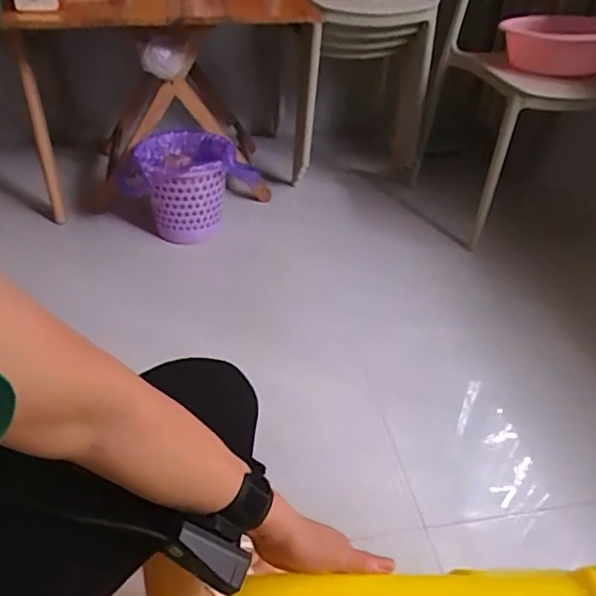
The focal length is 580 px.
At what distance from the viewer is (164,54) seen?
47.49 inches

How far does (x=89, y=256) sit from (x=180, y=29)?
606 mm

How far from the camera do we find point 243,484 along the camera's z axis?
47.6 centimetres

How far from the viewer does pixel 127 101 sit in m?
1.552

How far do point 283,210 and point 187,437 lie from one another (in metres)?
1.243

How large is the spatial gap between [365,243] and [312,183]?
0.766 feet

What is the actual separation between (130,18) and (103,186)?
2.147ft

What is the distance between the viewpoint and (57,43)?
5.207 feet

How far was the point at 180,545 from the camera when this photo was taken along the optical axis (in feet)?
1.457

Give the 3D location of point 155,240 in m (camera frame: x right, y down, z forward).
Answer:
(-0.371, -0.148, 1.494)

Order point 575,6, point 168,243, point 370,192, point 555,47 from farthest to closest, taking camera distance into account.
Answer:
point 575,6, point 370,192, point 168,243, point 555,47

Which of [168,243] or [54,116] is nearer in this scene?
[168,243]

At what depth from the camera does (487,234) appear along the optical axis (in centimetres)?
149.9

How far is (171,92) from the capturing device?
4.361 feet

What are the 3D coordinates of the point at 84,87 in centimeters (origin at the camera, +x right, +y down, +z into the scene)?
(-60.1, -59.3, 162.2)

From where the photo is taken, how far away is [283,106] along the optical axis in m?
1.671

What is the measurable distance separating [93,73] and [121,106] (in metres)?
0.112

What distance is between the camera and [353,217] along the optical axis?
1666 mm

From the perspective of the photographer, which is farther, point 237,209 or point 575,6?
point 575,6

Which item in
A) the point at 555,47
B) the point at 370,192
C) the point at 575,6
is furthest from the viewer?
the point at 575,6

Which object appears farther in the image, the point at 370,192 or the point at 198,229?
the point at 370,192

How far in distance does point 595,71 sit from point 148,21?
1067mm

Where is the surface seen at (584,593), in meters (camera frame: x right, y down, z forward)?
(0.228, 0.234, 0.457)
